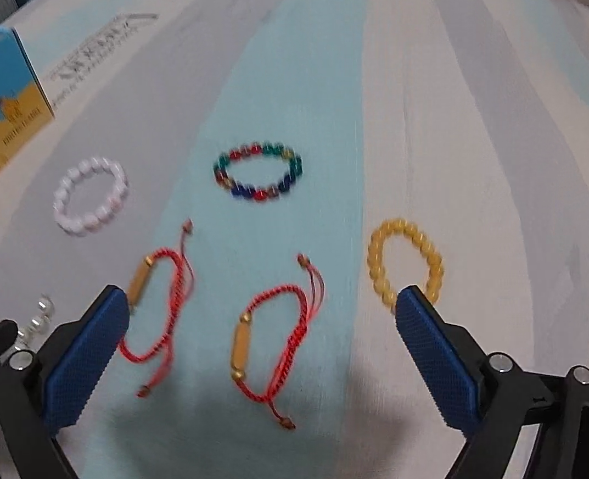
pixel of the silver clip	Can't see any silver clip.
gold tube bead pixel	(241, 347)
